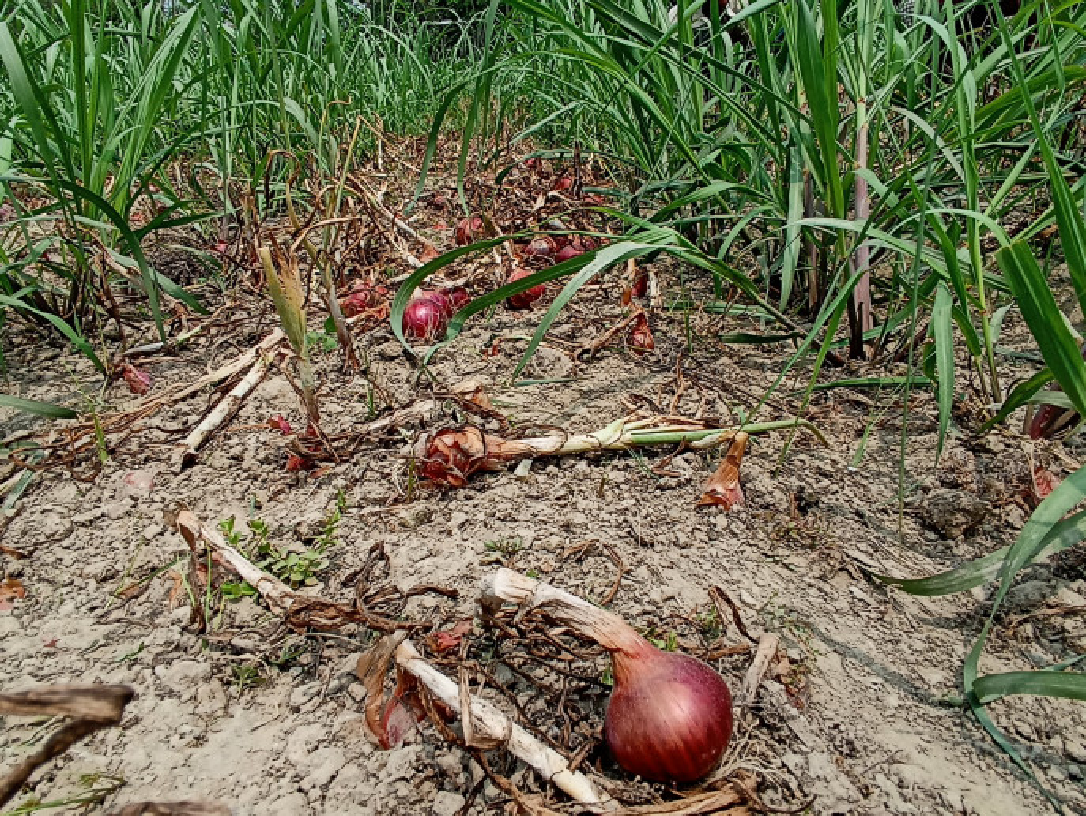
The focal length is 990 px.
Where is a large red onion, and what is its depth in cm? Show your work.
Pixel: (644, 693)
Edge pixels: (501, 570), (716, 763)
Span in the image = √((716 − 501)² + (763 − 570)²) = 289 px
Actual span ≈ 14.1 cm
Depth = focal length × actual span / span in the image = 990 × 14.1 / 289 = 48.3 cm
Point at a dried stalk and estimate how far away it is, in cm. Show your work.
Pixel: (617, 435)
Edge pixels: (418, 457), (810, 423)
Span in the image = √((810 − 418)² + (457 − 423)²) = 393 px
Actual span ≈ 28.4 cm
Depth = focal length × actual span / span in the image = 990 × 28.4 / 393 = 71.5 cm
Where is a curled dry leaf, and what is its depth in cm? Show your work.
Pixel: (727, 476)
Edge pixels: (716, 503), (742, 432)
Span in the image = √((742 − 716)² + (503 − 432)²) = 76 px
Actual span ≈ 5.1 cm
Depth = focal length × actual span / span in the image = 990 × 5.1 / 76 = 66.4 cm
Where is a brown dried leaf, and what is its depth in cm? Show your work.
Pixel: (375, 682)
Edge pixels: (378, 742), (381, 638)
Span in the image = √((381 − 378)² + (742 − 638)²) = 104 px
Actual span ≈ 5.3 cm
Depth = focal length × actual span / span in the image = 990 × 5.3 / 104 = 50.5 cm
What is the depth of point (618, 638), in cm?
50.6
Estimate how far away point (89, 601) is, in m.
0.634
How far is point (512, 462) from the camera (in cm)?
73.2
